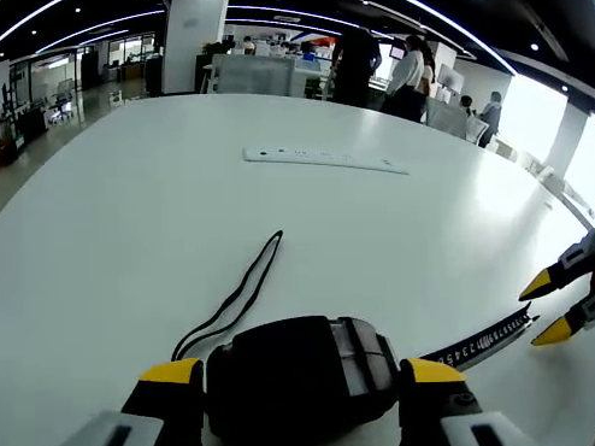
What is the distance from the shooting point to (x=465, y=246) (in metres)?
0.259

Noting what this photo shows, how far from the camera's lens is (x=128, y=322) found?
14.3cm

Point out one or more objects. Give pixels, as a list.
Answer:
- case (300,385)

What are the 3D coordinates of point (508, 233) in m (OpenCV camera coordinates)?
(0.345, 0.009, 0.306)

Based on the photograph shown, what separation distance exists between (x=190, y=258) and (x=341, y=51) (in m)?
2.524

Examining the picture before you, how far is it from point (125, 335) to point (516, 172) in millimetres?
1110

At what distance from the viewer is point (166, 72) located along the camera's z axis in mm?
3103

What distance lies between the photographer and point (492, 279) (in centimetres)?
21.9

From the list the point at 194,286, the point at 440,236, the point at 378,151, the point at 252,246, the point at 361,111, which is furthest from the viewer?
the point at 361,111

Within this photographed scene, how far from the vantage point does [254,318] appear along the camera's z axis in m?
0.165

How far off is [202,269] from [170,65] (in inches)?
168.85

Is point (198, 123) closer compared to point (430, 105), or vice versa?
point (198, 123)

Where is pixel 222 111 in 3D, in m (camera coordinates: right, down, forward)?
(-0.187, -0.277, 0.563)

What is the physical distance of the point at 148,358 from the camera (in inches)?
4.98

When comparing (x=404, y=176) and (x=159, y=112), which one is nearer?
(x=404, y=176)

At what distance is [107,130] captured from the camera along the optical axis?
1.489 ft

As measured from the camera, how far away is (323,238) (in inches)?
9.40

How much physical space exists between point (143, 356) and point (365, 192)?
0.299 metres
